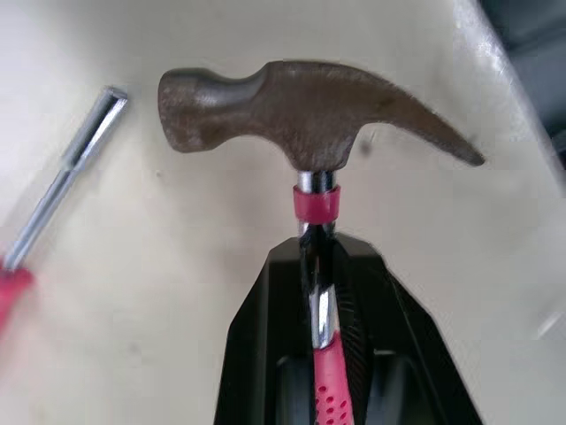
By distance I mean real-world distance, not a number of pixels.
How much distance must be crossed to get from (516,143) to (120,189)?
13.5 cm

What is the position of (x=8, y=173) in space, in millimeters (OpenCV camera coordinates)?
(-104, -15, 129)

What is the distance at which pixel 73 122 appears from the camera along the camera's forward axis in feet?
0.395

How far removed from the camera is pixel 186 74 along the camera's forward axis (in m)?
0.086

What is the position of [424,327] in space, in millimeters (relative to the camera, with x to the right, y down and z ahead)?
(26, 21, 66)

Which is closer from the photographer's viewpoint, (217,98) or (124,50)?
(217,98)

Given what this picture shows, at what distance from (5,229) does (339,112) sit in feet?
0.453

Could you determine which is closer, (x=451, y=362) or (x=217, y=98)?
(x=451, y=362)

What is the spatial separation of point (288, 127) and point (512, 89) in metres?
0.075

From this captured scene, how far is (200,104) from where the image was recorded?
8.4cm

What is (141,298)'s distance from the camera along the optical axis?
0.452ft

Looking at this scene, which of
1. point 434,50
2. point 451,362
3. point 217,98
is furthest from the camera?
point 434,50

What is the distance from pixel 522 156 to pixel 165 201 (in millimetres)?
120

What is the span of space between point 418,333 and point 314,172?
0.139 ft

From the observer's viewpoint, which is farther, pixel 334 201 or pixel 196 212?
pixel 196 212

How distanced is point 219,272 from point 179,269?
16 mm

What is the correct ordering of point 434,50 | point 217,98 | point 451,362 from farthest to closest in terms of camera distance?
point 434,50 > point 217,98 > point 451,362

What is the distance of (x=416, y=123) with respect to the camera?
9.2 centimetres

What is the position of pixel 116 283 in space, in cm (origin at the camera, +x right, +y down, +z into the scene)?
(-6.8, 2.8, 13.7)

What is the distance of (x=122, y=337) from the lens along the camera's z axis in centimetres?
14.4

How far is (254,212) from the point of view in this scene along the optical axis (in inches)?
4.77

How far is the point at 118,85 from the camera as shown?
0.115m

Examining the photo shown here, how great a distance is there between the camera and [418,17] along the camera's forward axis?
0.338 ft
